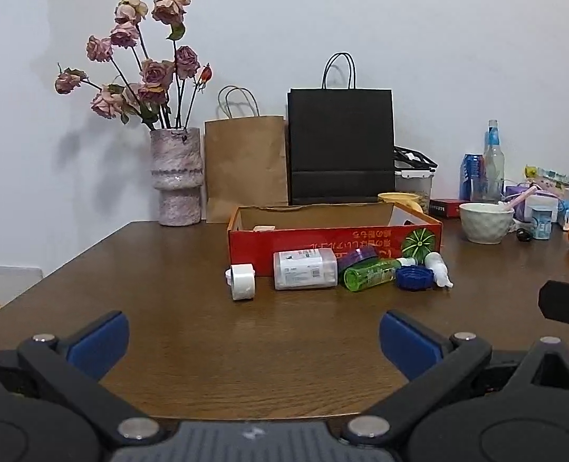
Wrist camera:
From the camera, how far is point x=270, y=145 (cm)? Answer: The camera is 95.5 centimetres from point x=270, y=145.
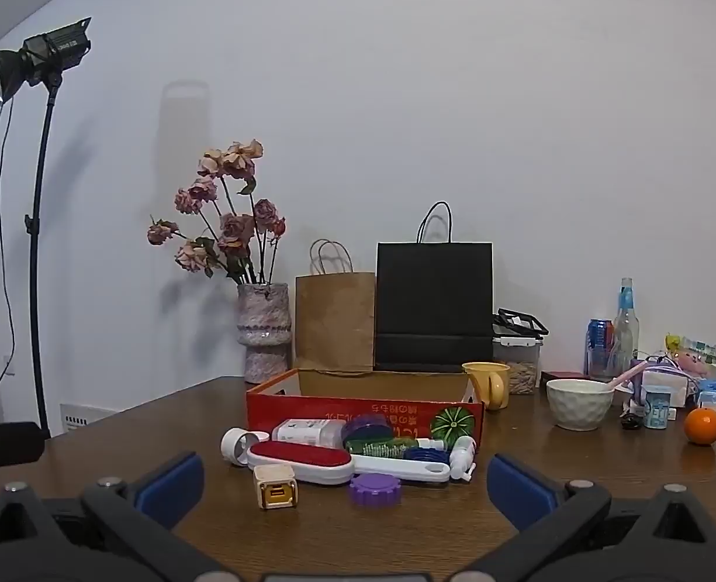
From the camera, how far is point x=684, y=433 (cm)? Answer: The camera is 50.6 centimetres from point x=684, y=433.
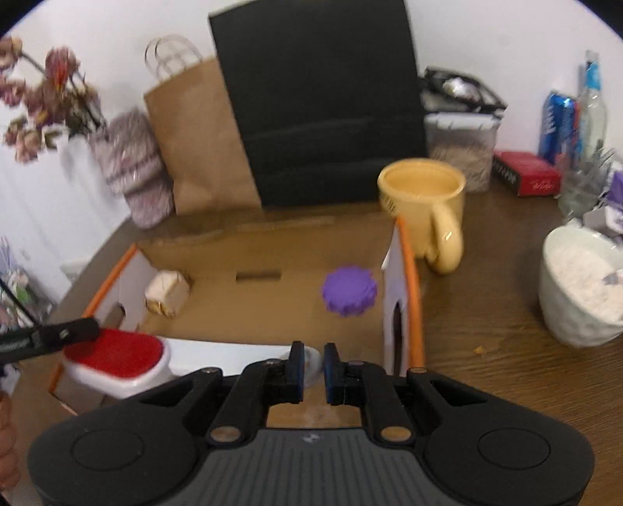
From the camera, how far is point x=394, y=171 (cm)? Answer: The camera is 30.6 centimetres from point x=394, y=171.
